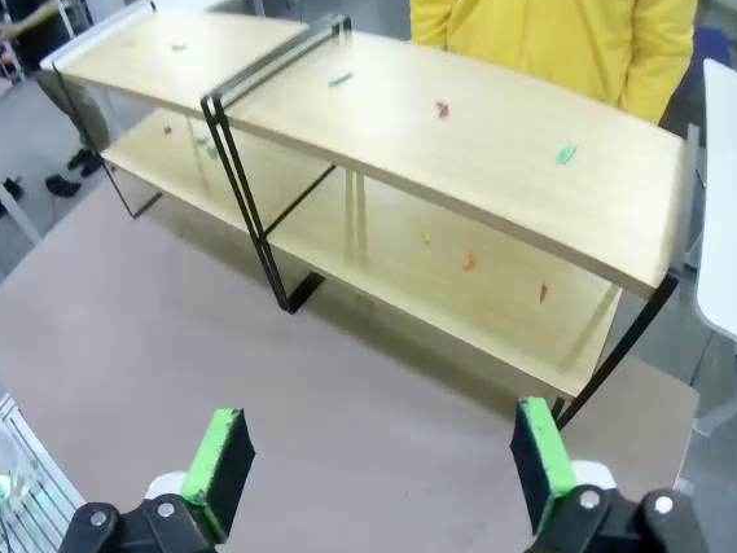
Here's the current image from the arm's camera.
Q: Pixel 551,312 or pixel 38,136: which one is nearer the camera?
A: Pixel 551,312.
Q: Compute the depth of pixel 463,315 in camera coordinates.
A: About 46.9 centimetres.
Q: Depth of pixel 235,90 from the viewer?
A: About 40.4 centimetres.
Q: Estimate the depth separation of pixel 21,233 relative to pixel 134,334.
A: About 151.7 centimetres.
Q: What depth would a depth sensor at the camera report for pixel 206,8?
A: About 146.5 centimetres.
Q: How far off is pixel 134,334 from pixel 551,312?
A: About 60.4 centimetres.
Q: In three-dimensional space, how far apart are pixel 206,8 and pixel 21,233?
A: About 175.6 centimetres.
